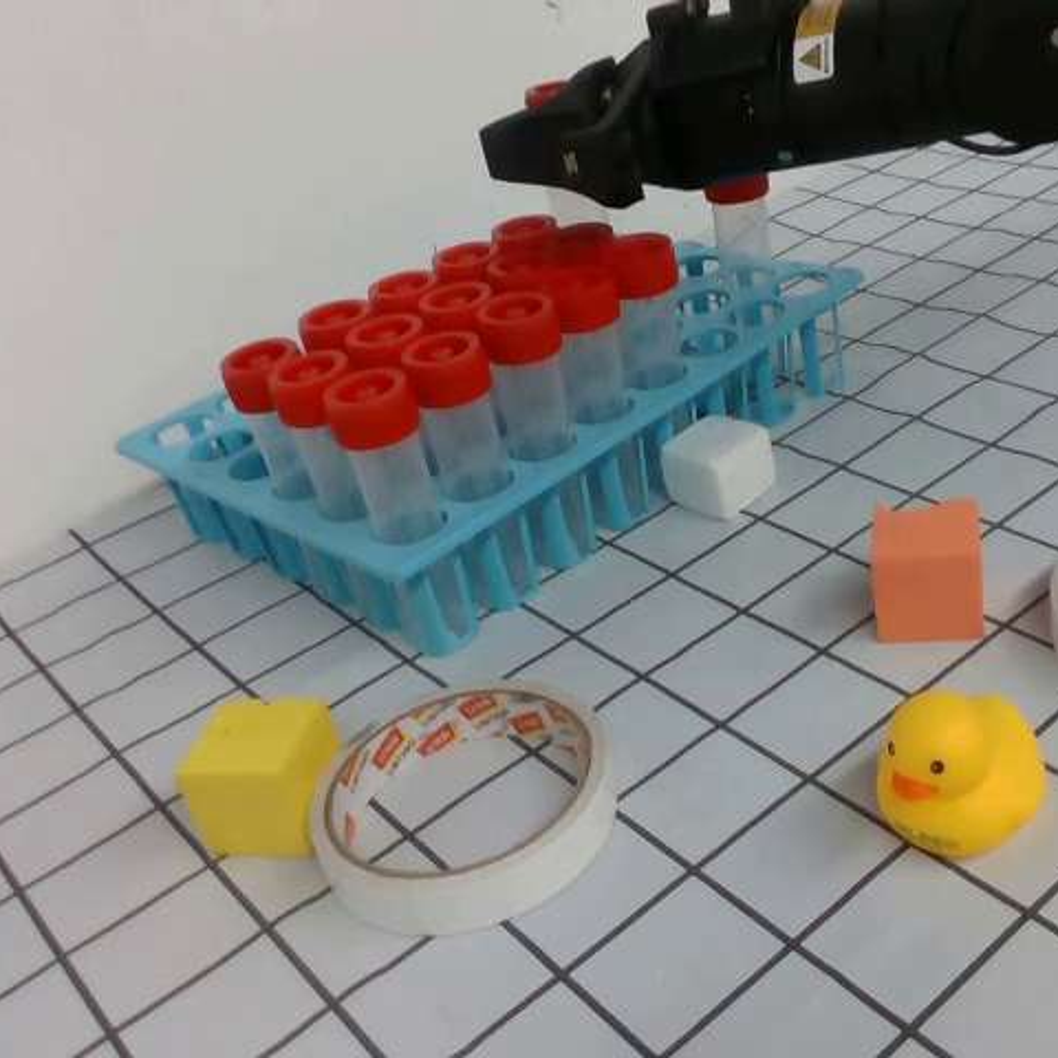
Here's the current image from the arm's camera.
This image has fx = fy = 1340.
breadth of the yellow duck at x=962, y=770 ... 5.0 cm.
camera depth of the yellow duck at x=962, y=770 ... 37.6 cm.
